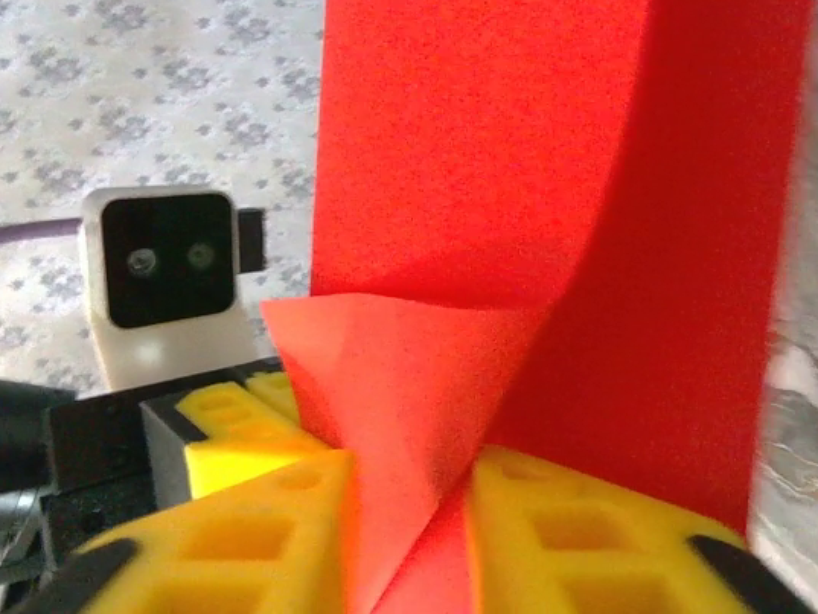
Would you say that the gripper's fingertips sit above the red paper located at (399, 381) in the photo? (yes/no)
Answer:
no
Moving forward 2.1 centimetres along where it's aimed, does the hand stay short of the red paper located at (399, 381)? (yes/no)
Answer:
no
